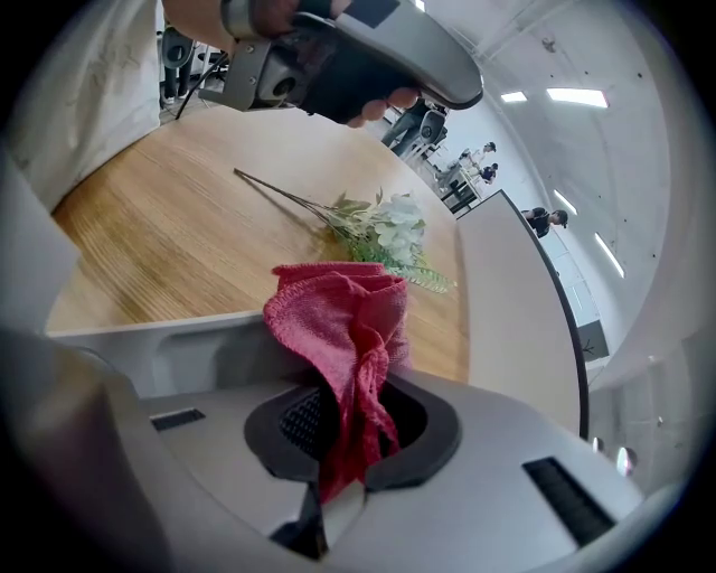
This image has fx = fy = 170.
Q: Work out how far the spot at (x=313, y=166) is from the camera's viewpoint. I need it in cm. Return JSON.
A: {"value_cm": 29.1}
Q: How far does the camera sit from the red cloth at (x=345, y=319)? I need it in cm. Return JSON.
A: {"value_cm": 10.0}
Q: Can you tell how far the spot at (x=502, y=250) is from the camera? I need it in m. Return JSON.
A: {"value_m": 0.438}
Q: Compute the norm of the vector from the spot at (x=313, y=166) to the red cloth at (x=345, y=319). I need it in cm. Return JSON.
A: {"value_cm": 32.6}
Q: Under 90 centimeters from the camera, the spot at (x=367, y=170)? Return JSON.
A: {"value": true}
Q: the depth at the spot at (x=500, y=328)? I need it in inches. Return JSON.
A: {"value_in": 13.3}
